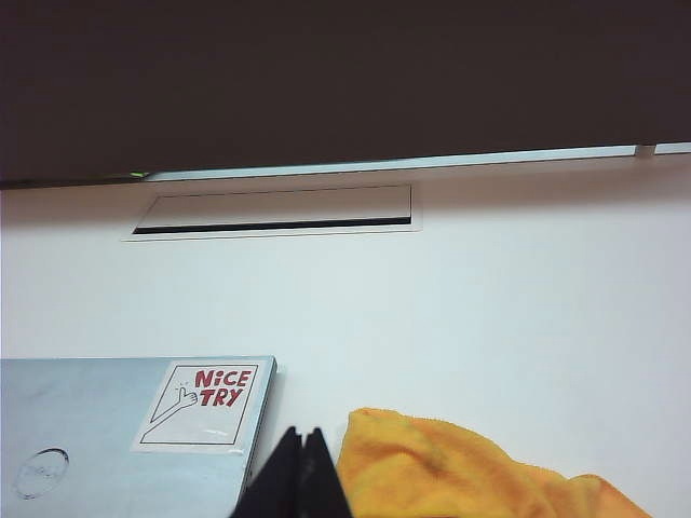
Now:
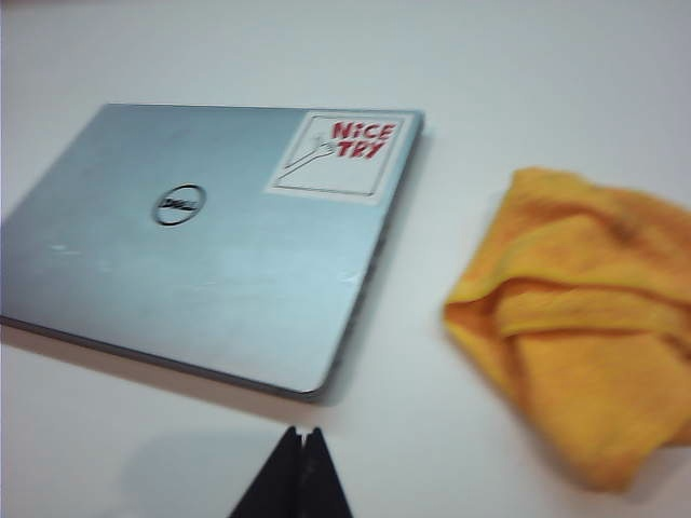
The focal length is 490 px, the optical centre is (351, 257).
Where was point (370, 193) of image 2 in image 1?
[232, 443]
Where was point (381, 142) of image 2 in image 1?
[240, 389]
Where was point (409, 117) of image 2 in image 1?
[264, 361]
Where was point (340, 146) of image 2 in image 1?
[202, 395]
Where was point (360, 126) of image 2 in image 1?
[220, 374]
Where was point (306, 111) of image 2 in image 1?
[170, 360]
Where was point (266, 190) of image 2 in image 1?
[131, 448]
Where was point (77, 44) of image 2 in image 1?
out of view
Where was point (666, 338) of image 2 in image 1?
out of view
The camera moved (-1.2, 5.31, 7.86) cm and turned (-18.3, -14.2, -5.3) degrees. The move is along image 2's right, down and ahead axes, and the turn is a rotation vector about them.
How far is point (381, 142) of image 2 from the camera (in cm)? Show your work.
In image 1: (240, 389)
Lens distortion: small
Without the rotation = (240, 389) rotated by (18.3, 14.2, 5.3) degrees = (362, 223)
Shift in y = 223 - 142 = 81 px
Pixels from centre = 223 - 257 = -34 px
Depth = (focal length * move down - pixels from centre * move ahead) / shift = (490 * 5.31 - (-34) * 7.86) / 81 = (2601.9 - (-267.24)) / 81 = 2869.14 / 81 = 35.4 cm
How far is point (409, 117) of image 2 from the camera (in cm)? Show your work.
In image 1: (264, 361)
Lens distortion: small
Without the rotation = (264, 361) rotated by (18.3, 14.2, 5.3) degrees = (386, 199)
Shift in y = 199 - 117 = 82 px
Pixels from centre = 199 - 257 = -58 px
Depth = (focal length * move down - pixels from centre * move ahead) / shift = (490 * 5.31 - (-58) * 7.86) / 82 = (2601.9 - (-455.88)) / 82 = 3057.78 / 82 = 37.3 cm
